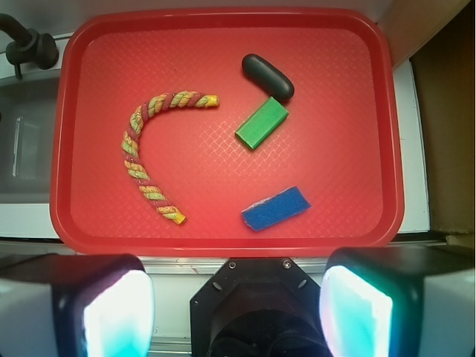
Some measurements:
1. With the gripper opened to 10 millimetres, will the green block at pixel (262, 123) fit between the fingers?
nope
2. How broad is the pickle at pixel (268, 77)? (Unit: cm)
around 2.8 centimetres
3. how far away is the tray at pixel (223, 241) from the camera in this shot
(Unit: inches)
around 10.8 inches
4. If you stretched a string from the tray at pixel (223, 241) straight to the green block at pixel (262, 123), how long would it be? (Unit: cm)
around 13.9 centimetres
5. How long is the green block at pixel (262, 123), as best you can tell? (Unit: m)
around 0.062 metres
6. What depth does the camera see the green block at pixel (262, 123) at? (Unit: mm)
around 278 millimetres
